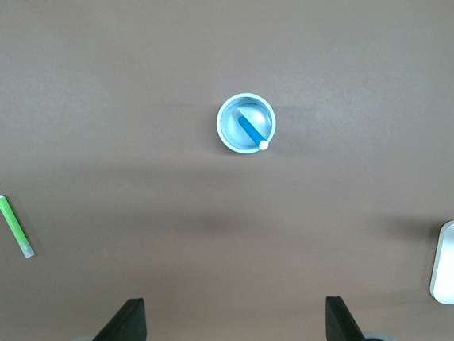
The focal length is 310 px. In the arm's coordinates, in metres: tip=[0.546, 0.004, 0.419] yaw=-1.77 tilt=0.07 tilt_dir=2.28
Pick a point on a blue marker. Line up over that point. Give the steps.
Blue marker: pixel (249, 129)
Going straight down, the gripper lands at: (257, 186)
Offset right in the image ~ -0.009 m
Offset up in the image ~ 0.103 m
Image right, in the arm's axes = (cos(yaw), sin(yaw)) = (cos(-1.77), sin(-1.77)) = (-0.198, -0.980)
Image up, in the arm's axes = (-sin(yaw), cos(yaw)) = (0.980, -0.198)
Move = offset right * image right + offset up * image up = -0.009 * (-0.198, -0.980) + 0.103 * (0.980, -0.198) = (0.103, -0.012) m
Target = tip + move = (0.546, 0.004) + (0.103, -0.012) = (0.649, -0.008) m
Length of the move = sqrt(0.103**2 + (-0.012)**2) = 0.104 m
Lined up before moving (within 0.02 m)? 0.104 >= 0.02, so no
